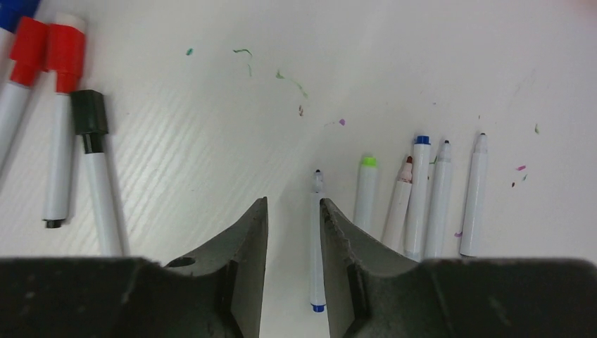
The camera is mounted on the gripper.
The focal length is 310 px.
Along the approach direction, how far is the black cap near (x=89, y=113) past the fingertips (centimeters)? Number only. 4.2
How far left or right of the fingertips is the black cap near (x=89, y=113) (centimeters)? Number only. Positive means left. +10.8
